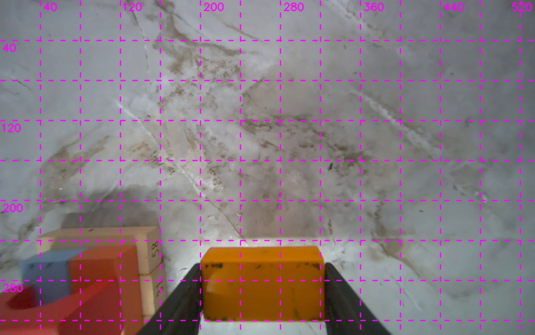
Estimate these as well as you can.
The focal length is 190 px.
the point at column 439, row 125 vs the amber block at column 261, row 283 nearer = the amber block at column 261, row 283
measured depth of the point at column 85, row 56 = 129mm
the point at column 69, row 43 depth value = 130mm
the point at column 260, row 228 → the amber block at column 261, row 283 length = 44mm
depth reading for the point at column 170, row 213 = 131mm
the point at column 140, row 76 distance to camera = 128mm
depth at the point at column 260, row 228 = 128mm
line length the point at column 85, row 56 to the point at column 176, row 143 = 84mm
